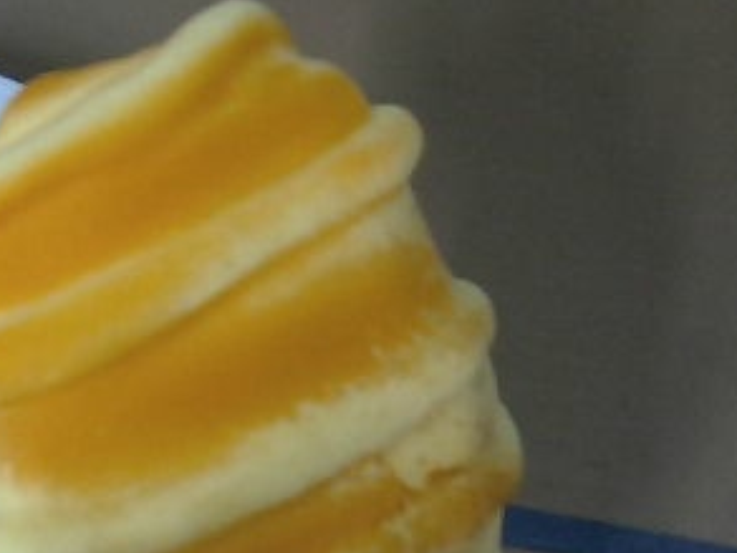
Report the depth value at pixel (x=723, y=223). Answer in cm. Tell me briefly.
In camera coordinates, pixel (x=723, y=223) has a depth of 27.7 centimetres.
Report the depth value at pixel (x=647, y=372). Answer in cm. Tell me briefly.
In camera coordinates, pixel (x=647, y=372) has a depth of 27.9 centimetres.
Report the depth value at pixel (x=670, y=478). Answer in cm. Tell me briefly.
In camera coordinates, pixel (x=670, y=478) has a depth of 28.3 centimetres.
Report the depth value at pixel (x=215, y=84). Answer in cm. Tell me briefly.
In camera coordinates, pixel (x=215, y=84) has a depth of 13.6 centimetres.
